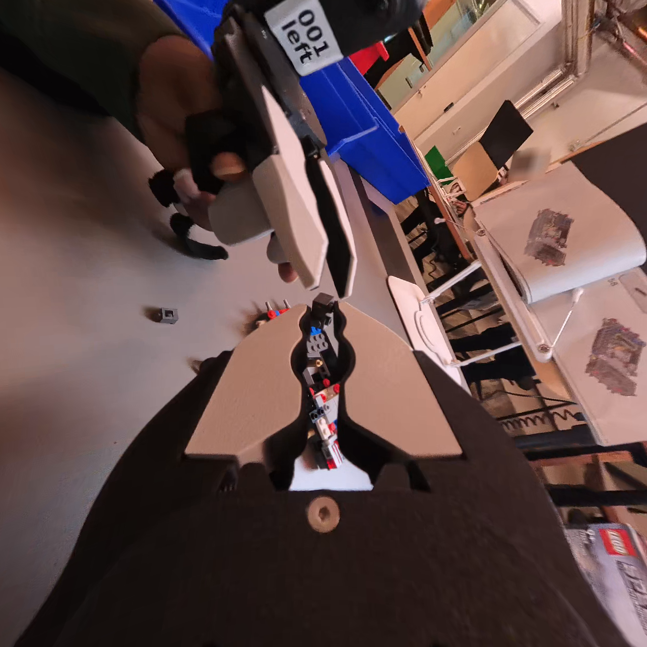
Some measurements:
the surface at (x=286, y=194) camera distance:
11.2 centimeters.
proximity winner the surface at (x=613, y=409) vs the surface at (x=356, y=197):
The surface at (x=613, y=409).
dist the surface at (x=582, y=383) to the surface at (x=226, y=119):
44.3 centimeters.
the surface at (x=613, y=409) to the surface at (x=594, y=392) straight line:
2.3 centimeters.
depth reading for the surface at (x=594, y=392):
32.0 centimeters.
depth reading for the surface at (x=408, y=425):
7.0 centimeters.
